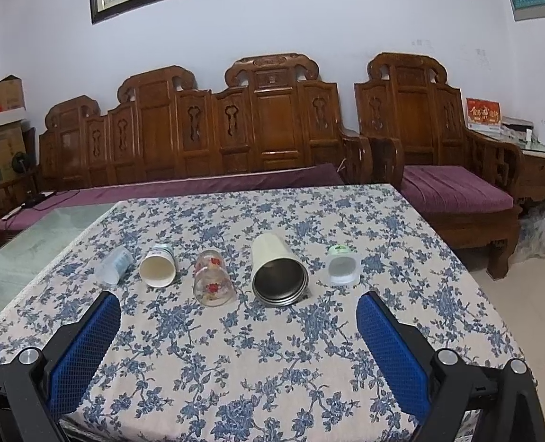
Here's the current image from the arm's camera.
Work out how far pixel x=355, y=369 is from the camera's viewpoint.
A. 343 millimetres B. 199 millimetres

A

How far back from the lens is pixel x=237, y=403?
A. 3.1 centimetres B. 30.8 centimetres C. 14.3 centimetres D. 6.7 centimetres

B

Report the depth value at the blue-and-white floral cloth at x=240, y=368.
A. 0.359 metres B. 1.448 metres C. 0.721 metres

A

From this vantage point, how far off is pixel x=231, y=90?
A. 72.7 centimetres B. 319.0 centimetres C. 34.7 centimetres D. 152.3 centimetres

D

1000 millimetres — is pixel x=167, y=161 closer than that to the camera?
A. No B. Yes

A

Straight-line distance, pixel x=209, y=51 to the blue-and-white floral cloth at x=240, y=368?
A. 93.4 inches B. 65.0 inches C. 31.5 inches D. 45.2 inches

B

